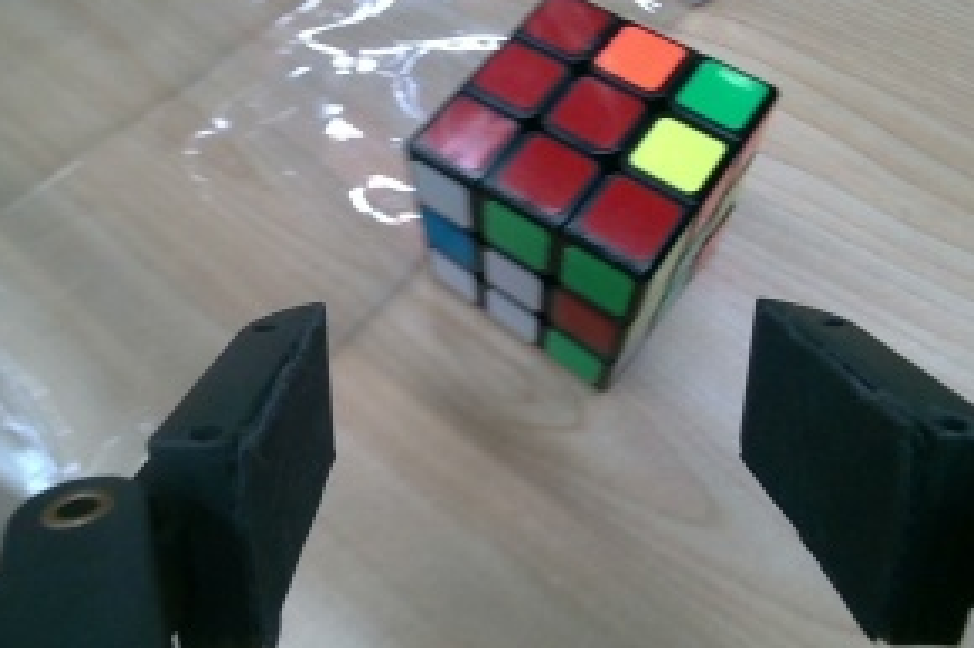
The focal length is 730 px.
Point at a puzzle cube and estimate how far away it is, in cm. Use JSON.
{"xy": [589, 182], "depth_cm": 13.9}
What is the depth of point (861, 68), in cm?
22.2
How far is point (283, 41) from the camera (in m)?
0.236
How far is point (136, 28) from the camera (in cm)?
24.2
